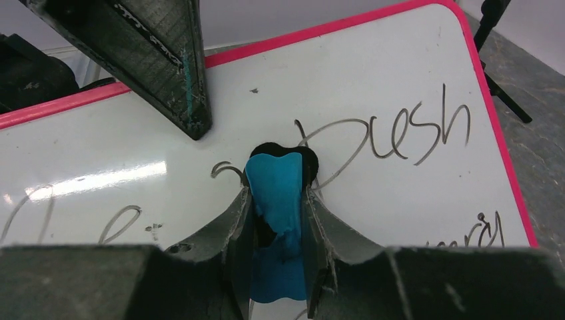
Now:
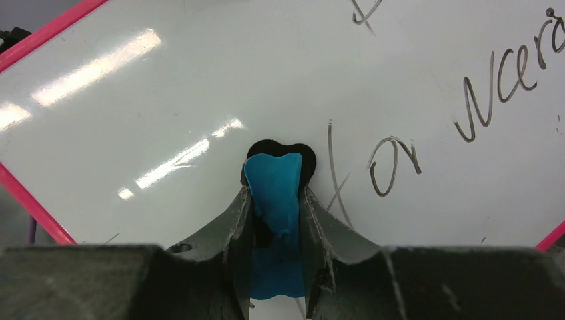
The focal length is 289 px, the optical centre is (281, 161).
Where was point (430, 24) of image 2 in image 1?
[382, 210]
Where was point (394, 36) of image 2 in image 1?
[343, 211]
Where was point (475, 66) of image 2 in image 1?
hidden
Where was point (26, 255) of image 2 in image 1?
on the gripper
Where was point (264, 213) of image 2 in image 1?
moved
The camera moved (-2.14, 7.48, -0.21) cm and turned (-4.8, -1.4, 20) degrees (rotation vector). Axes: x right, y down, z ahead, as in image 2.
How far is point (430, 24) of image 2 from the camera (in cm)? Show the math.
In image 1: (382, 210)
Lens distortion: small
Corrected for the turn = (382, 210) rotated by (4.8, 1.4, -20) degrees = (396, 148)
Shift in y = 148 - 24 = 124 px
Pixels from centre = 148 - 161 = -13 px
Depth = (focal length · move down - pixels from centre · move ahead) / shift = (289 · 7.48 - (-13) · (-0.21)) / 124 = (2161.72 - 2.73) / 124 = 2158.99 / 124 = 17.4 cm
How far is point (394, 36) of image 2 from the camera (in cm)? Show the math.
In image 1: (343, 211)
Lens distortion: small
Corrected for the turn = (343, 211) rotated by (4.8, 1.4, -20) degrees = (359, 162)
Shift in y = 162 - 36 = 126 px
Pixels from centre = 162 - 161 = 1 px
Depth = (focal length · move down - pixels from centre · move ahead) / shift = (289 · 7.48 - 1 · (-0.21)) / 126 = (2161.72 - (-0.21)) / 126 = 2161.93 / 126 = 17.2 cm
